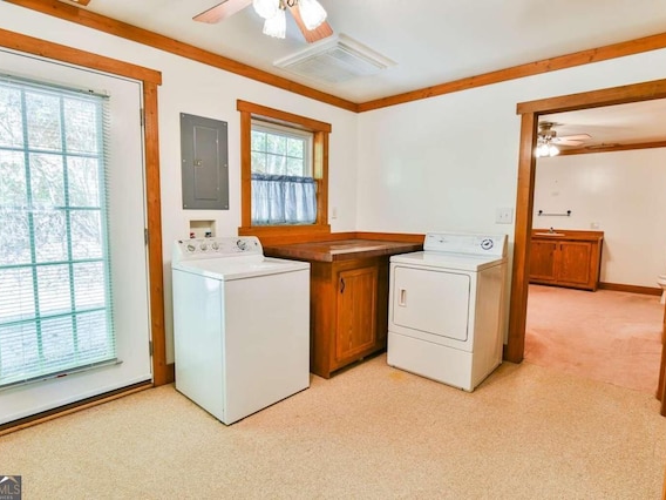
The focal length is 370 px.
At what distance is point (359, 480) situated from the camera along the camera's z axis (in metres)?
1.72

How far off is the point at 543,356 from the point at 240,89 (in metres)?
3.44

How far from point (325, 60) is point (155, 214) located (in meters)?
1.64

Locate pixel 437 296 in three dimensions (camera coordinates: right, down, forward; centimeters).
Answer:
(76, 34, 270)

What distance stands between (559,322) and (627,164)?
3.31 metres

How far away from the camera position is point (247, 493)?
1.62 meters

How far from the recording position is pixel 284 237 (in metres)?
3.31

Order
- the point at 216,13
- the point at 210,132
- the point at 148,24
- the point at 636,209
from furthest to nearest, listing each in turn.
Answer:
1. the point at 636,209
2. the point at 210,132
3. the point at 148,24
4. the point at 216,13

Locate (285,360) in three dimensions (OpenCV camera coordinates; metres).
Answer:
(-0.32, 0.74, 2.44)

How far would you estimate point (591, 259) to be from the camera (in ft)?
19.7

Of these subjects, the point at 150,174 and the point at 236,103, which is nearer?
the point at 150,174

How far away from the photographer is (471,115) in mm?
3250

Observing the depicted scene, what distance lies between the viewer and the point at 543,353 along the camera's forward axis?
11.0ft

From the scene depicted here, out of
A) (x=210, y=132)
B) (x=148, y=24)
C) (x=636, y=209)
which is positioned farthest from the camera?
(x=636, y=209)

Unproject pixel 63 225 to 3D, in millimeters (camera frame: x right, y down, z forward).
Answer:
(-1594, -142, 2130)

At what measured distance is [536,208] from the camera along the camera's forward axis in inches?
268

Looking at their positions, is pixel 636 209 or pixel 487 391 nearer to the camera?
pixel 487 391

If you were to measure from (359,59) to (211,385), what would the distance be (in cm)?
245

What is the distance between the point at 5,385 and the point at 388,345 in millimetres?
2488

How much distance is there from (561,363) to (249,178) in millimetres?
3031

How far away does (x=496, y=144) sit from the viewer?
3.13 meters

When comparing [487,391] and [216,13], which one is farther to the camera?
[487,391]

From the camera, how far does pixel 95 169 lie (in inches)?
87.8
